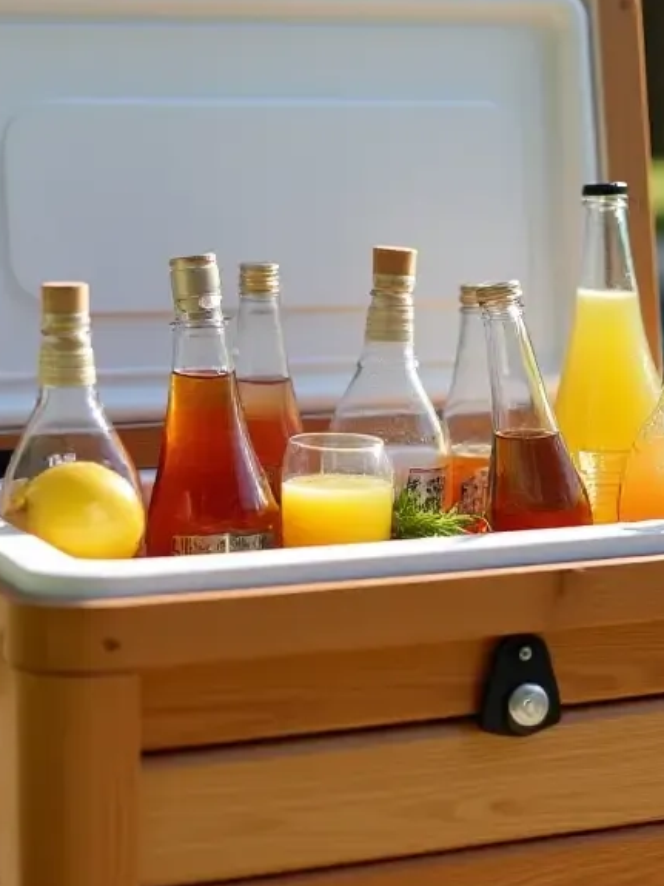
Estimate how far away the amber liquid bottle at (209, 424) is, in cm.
170.3
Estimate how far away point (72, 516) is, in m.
1.643
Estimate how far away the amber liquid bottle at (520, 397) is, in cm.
176.6
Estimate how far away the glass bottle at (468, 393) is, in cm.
191.2
